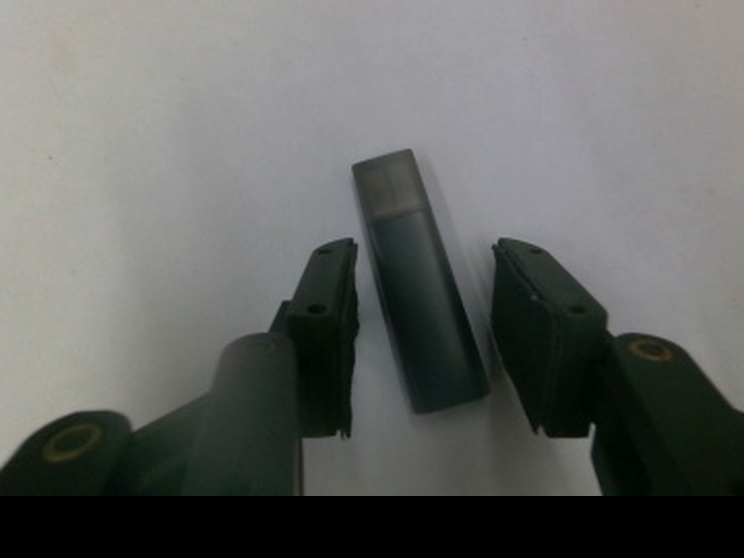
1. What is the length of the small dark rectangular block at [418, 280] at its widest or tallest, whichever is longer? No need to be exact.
61 millimetres
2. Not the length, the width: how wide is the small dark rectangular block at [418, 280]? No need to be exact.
18 millimetres
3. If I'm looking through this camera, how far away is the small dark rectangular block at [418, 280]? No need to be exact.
105 millimetres
